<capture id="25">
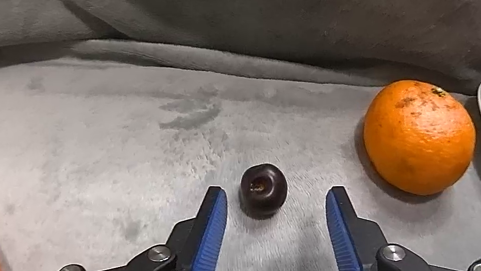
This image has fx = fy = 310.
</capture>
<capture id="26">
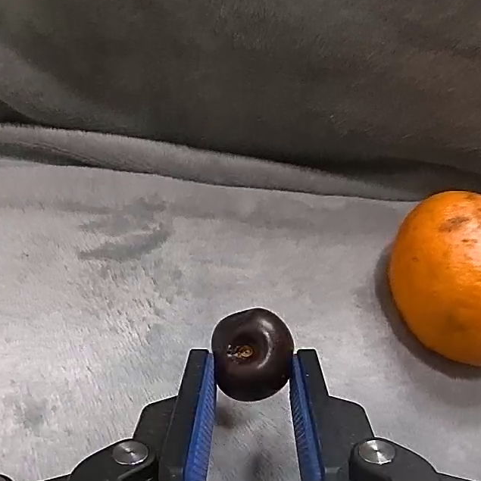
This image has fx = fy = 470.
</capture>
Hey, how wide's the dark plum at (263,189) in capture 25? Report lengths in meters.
Roughly 0.023 metres.

